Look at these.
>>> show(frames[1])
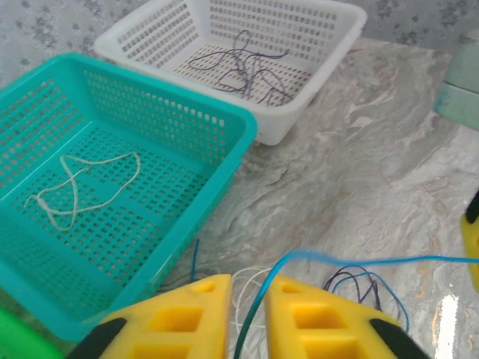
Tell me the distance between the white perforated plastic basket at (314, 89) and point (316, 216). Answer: Approximately 14.9 centimeters
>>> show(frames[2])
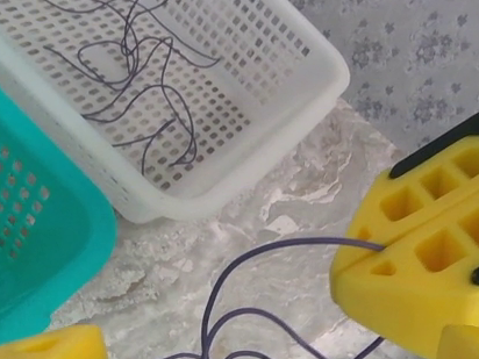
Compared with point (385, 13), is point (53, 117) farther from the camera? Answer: No
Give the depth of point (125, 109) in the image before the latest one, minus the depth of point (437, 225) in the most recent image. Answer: 31.6 centimeters
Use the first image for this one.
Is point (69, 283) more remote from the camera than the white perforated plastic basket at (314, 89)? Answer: No
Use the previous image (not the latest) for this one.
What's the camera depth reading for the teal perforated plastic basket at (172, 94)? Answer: Approximately 35.6 centimeters
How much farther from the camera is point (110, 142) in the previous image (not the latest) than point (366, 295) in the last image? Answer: 34.4 centimeters
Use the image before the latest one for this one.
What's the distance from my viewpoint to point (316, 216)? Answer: Approximately 35.9 centimeters
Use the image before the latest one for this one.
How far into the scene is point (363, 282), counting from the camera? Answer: Approximately 30.9 centimeters
